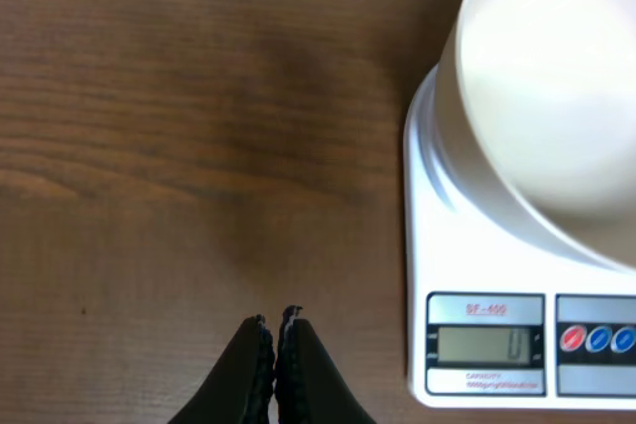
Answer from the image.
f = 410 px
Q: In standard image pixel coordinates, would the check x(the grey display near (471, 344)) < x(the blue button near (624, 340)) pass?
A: yes
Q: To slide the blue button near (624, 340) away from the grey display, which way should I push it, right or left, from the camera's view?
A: right
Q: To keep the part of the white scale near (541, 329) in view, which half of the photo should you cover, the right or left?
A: left
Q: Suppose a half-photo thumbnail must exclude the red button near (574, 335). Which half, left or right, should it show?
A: left
